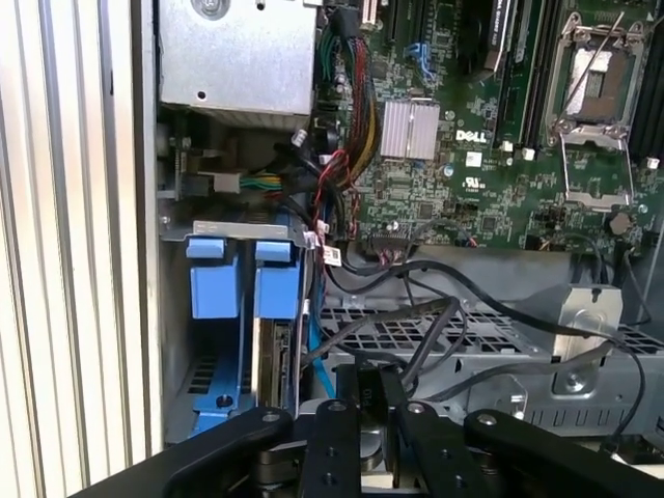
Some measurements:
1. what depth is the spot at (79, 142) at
12.3 inches.
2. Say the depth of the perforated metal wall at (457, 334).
12.7 inches.
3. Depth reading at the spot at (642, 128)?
13.7 inches.
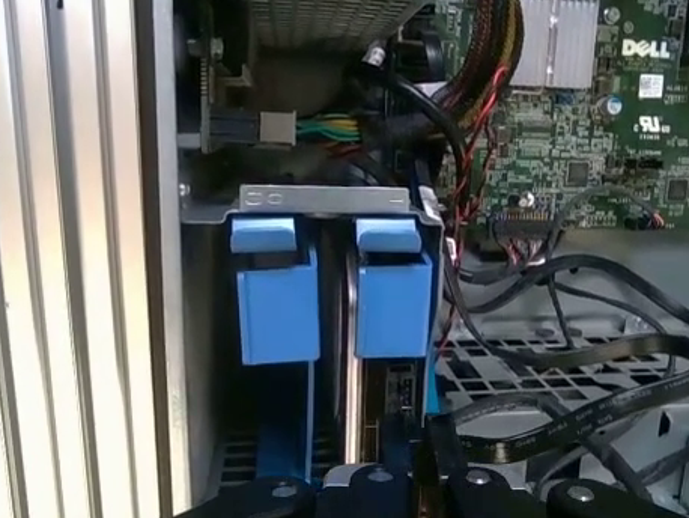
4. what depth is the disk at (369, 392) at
6.8 inches.
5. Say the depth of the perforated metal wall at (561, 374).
10.8 inches.
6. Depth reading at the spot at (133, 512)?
12.8 inches.
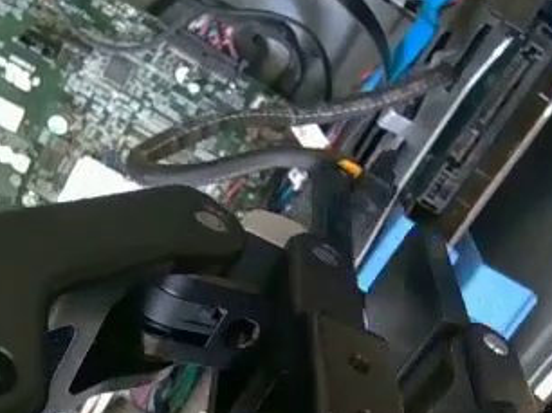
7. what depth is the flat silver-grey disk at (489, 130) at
8.0 inches.
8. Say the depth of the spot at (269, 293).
4.5 inches.
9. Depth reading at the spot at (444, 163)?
8.2 inches.
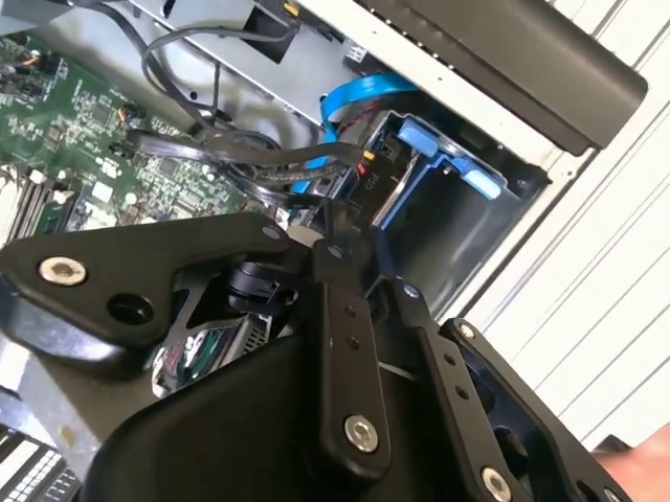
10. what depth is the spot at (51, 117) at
12.1 inches.
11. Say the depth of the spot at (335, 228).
5.5 inches.
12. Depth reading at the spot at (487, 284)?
6.9 inches.
